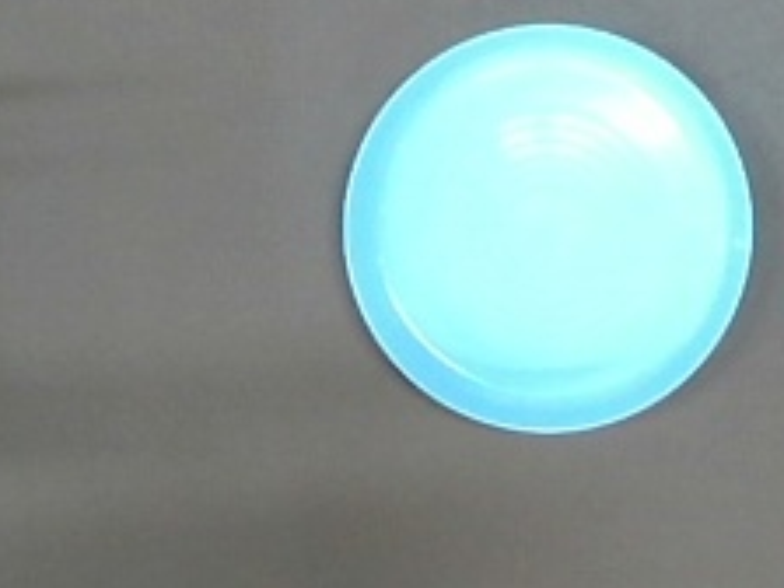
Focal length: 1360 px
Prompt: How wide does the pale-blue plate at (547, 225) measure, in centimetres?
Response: 18.7

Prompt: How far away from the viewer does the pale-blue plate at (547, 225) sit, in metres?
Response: 0.621

